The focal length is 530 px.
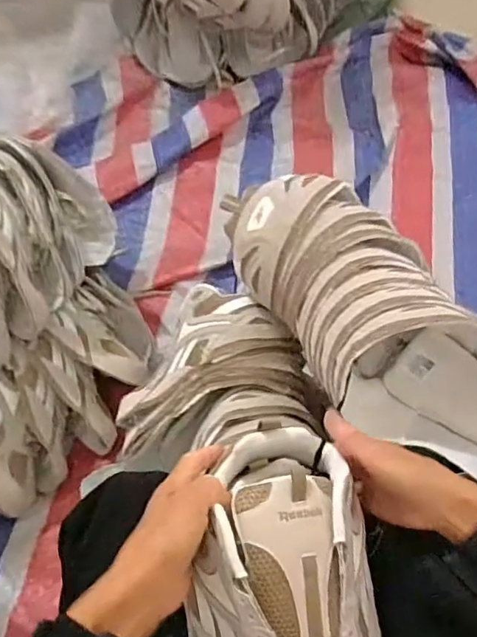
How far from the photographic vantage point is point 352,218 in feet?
1.76

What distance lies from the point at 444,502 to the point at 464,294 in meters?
0.65

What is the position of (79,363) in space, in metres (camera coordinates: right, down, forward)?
(-0.221, 0.072, 0.794)

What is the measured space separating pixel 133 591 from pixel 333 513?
5.65 inches

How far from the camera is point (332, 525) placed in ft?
1.15

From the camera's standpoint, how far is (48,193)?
0.83 meters

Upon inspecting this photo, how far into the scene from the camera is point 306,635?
0.32m

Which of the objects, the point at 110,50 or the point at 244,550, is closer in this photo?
the point at 244,550

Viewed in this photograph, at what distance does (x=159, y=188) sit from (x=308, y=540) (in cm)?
87.4

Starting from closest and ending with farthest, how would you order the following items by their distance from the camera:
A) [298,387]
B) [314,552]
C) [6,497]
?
[314,552] < [298,387] < [6,497]

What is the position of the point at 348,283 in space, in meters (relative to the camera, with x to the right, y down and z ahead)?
(0.105, -0.030, 0.499)

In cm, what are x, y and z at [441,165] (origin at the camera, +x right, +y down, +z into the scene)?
(41.0, -29.6, 107.3)

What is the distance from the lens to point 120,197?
109.1 cm

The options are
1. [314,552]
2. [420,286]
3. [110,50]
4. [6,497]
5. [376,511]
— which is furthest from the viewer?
[110,50]

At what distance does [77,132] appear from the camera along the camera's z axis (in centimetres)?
115.5

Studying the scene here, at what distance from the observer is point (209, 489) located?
34.8cm

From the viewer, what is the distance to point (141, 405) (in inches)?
24.67

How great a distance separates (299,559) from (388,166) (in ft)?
3.04

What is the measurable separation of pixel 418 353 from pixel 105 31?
3.864ft

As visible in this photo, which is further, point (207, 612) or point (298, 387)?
point (298, 387)

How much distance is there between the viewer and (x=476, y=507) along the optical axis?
330mm

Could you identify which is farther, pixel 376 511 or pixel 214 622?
pixel 376 511

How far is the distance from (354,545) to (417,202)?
0.82m
